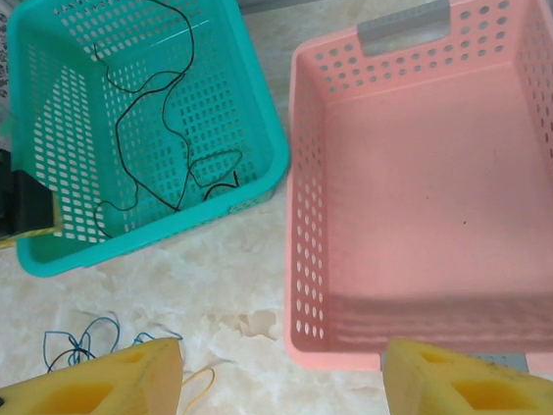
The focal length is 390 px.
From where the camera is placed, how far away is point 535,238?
30.0 cm

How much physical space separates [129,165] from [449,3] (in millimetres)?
389

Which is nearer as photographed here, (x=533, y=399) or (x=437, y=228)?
(x=533, y=399)

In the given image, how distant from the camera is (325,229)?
36.9 cm

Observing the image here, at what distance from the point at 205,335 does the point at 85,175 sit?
242 millimetres

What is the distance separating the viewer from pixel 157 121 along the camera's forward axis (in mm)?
495

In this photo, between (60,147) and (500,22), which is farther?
(60,147)

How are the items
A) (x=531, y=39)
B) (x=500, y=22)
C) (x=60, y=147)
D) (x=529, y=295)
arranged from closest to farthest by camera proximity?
(x=529, y=295) → (x=531, y=39) → (x=500, y=22) → (x=60, y=147)

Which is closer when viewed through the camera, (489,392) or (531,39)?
(489,392)

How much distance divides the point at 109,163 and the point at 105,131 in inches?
1.92

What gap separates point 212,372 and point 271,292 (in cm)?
9.3

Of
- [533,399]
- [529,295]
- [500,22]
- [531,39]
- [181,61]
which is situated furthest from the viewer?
[181,61]

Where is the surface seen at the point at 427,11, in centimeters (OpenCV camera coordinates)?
(13.1, -17.1, 33.4)

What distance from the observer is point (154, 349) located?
0.271 feet

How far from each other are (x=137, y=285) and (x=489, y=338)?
35.6cm

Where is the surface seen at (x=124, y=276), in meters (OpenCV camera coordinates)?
(-0.180, 0.081, 0.456)

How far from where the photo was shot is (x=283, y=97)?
47.1 centimetres

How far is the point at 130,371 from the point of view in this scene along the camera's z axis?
7.4cm

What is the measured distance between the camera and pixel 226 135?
455 millimetres

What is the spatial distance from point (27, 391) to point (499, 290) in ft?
1.04

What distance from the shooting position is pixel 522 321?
28.2 cm

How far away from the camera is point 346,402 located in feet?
1.01

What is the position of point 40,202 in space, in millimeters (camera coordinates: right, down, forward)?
(-211, -4, 344)
